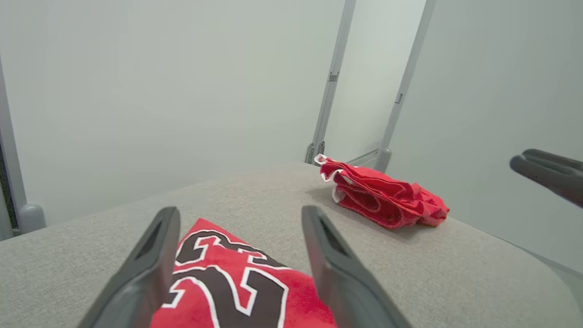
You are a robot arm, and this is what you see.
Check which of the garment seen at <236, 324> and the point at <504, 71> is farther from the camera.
point at <504, 71>
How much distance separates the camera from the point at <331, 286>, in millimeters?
80
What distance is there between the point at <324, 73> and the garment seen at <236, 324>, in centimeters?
108
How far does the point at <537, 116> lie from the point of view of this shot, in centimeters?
92
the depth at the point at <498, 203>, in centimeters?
100
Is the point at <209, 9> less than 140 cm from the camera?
yes
